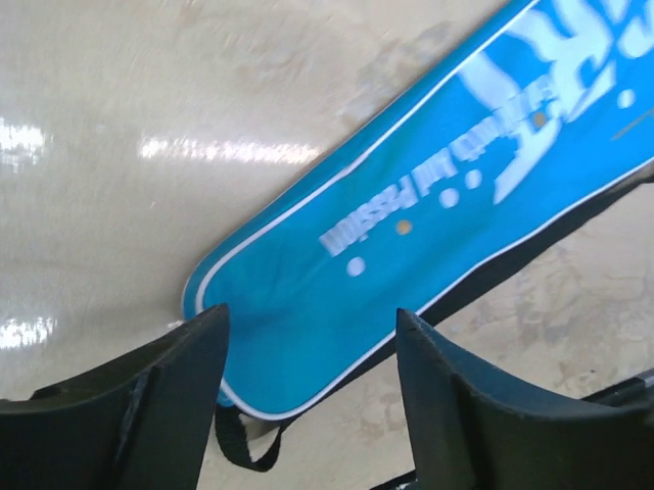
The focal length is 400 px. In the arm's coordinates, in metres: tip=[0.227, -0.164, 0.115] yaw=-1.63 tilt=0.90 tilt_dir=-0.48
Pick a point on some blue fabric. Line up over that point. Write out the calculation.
Blue fabric: pixel (534, 116)
Going straight down, the gripper lands at: (260, 290)
Offset right in the image ≈ 0.207 m
Offset up in the image ≈ 0.114 m
Image right, in the arm's axes = (cos(yaw), sin(yaw)) = (cos(-1.63), sin(-1.63)) = (-0.059, -0.998)
Image up, in the arm's axes = (-sin(yaw), cos(yaw)) = (0.998, -0.059)
Move = offset right * image right + offset up * image up = 0.207 * (-0.059, -0.998) + 0.114 * (0.998, -0.059) = (0.102, -0.213) m
New position = tip + move = (0.227, -0.164) + (0.102, -0.213) = (0.329, -0.377) m
Distance to move = sqrt(0.102^2 + (-0.213)^2) = 0.236 m
Lined up before moving (within 0.02 m)? 0.236 >= 0.02, so no
